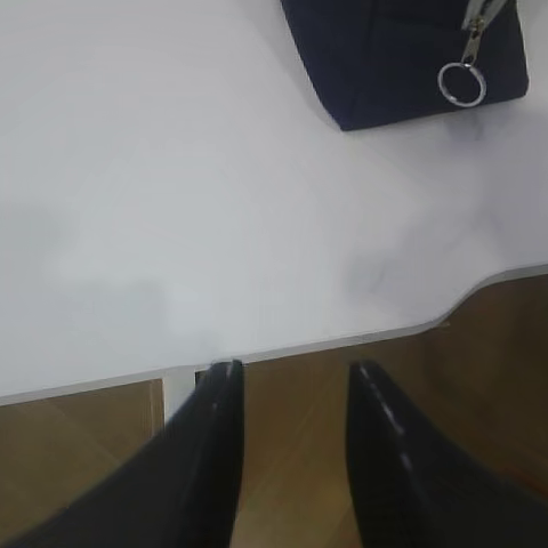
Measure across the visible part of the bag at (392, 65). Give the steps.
True size ≈ 15.1 cm
Opposite edges: (304, 65), (525, 65)
Apparent size = 525 - 304 = 221 px
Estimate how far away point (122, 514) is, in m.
0.07
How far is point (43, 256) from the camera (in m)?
0.37
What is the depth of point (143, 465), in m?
0.08
